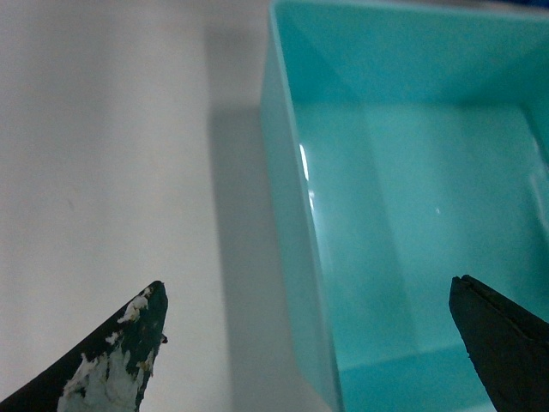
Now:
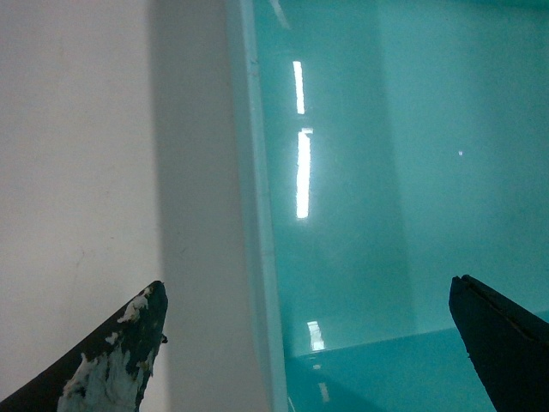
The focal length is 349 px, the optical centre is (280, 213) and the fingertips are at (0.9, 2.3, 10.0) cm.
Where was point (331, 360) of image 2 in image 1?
[352, 376]
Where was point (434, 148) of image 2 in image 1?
[416, 207]
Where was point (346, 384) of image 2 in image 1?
[365, 393]
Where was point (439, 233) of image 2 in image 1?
[427, 270]
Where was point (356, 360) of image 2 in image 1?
[373, 375]
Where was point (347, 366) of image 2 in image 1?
[365, 380]
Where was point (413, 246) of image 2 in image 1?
[409, 282]
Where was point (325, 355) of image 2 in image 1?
[349, 372]
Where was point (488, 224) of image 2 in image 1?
[464, 262]
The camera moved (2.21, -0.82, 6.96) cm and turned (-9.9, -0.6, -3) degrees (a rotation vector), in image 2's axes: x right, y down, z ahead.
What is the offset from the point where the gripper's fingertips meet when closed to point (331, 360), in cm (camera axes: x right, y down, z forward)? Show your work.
In image 1: (352, 376)
Lens distortion: small
With the camera's turn undone = (352, 376) rotated by (9.9, 0.6, 3) degrees = (345, 311)
Disparity in y = 311 - 360 = -49 px
Pixels from centre = 311 - 213 = 98 px
Depth = (focal length * move down - pixels from centre * move ahead) / disparity = (349 * (-0.82) - 98 * 6.96) / (-49) = (-286.18 - 682.08) / (-49) = -968.26 / (-49) = 19.8 cm
Right of the camera = (x - centre x) * depth / focal length = (331 - 280) * 19.8 / 349 = 2.9 cm
Down from the camera = (y - centre y) * depth / focal length = (360 - 213) * 19.8 / 349 = 8.3 cm
From the fingertips = (right, down, depth) - fingertips = (2.9, 8.3, 19.8) - (0.9, 2.3, 10.0) = (2.0, 6.0, 9.8) cm
Between the fingers? no
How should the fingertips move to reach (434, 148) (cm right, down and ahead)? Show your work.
In image 1: (416, 207)
Lens distortion: small
With the camera's turn undone = (416, 207) rotated by (9.9, 0.6, 3) degrees = (424, 153)
Disparity in x = 424 - 434 = -10 px
Pixels from centre = 424 - 280 = 144 px
Depth = (focal length * move right - pixels from centre * move ahead) / disparity = (349 * 2.21 - 144 * 6.96) / (-10) = (771.29 - 1002.24) / (-10) = -230.95 / (-10) = 23.1 cm
Right of the camera = (x - centre x) * depth / focal length = (434 - 280) * 23.1 / 349 = 10.2 cm
Down from the camera = (y - centre y) * depth / focal length = (148 - 213) * 23.1 / 349 = -4.3 cm
From the fingertips = (right, down, depth) - fingertips = (10.2, -4.3, 23.1) - (0.9, 2.3, 10.0) = (9.3, -6.6, 13.1) cm
Between the fingers? no
